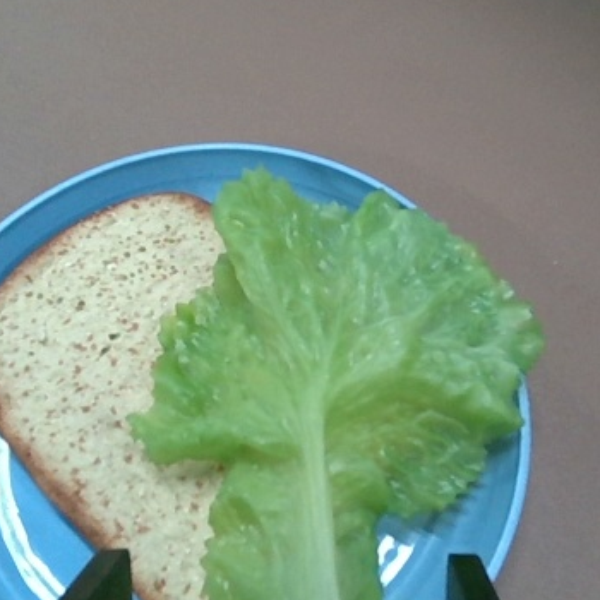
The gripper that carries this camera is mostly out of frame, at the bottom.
- If the end effector travels 1 cm straight along where it's pointed, does it stop short of the lettuce seen at (350, 360)? Reply YES or NO.
- YES
- Figure out whether the lettuce seen at (350, 360) lies left or right of the hand.
- Relative to the gripper, the lettuce seen at (350, 360) is on the right.
- For the hand to aim right at the lettuce seen at (350, 360), up or down according to its camera?
- In the wrist camera image, pointing straight at the lettuce seen at (350, 360) requires the gripper to move up.
